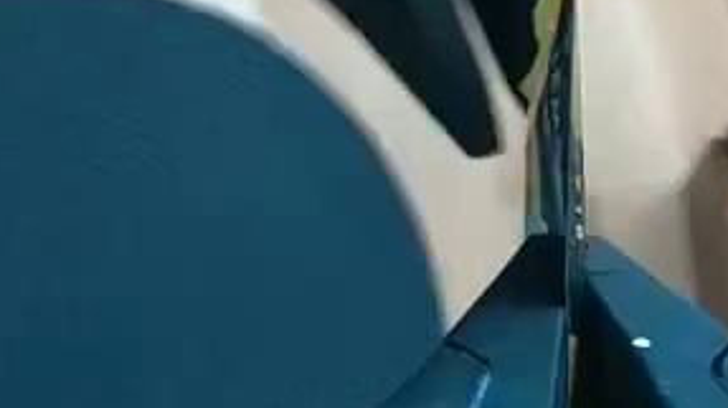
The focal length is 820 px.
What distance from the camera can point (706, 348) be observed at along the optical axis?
70 mm

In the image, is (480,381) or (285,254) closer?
(480,381)

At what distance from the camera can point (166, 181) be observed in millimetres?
364

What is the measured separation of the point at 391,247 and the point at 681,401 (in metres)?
0.279

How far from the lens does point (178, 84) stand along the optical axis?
0.378 metres

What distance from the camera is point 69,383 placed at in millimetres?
343

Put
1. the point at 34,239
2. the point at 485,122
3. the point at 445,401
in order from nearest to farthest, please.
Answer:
the point at 445,401 → the point at 485,122 → the point at 34,239

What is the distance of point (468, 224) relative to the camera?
1.122 ft

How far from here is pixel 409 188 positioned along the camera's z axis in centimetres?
35.0

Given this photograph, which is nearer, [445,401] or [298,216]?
[445,401]

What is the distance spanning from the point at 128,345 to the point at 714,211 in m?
0.235

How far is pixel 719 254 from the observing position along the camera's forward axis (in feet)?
0.994

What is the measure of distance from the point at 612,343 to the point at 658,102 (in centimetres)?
29.2

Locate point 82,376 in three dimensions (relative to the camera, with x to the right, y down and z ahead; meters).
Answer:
(-0.105, 0.065, 0.344)

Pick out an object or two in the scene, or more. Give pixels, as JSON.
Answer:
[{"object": "yellow tea sachet", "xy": [554, 95]}]

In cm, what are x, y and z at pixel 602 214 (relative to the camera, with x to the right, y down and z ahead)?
(10.0, 0.4, 33.5)

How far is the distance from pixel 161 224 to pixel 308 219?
0.060m

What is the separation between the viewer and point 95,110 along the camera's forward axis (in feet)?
1.245
